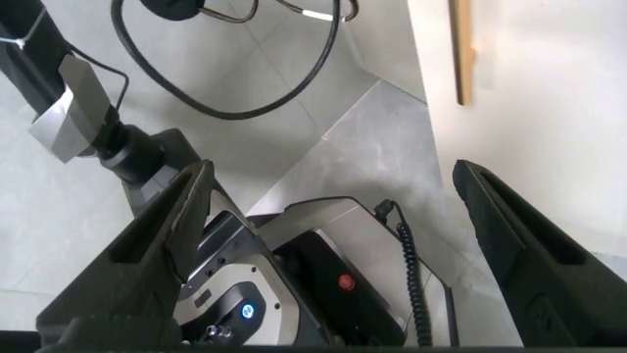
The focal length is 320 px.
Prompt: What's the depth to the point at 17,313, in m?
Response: 0.793

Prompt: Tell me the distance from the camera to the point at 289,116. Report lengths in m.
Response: 0.882

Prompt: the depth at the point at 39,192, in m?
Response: 0.646

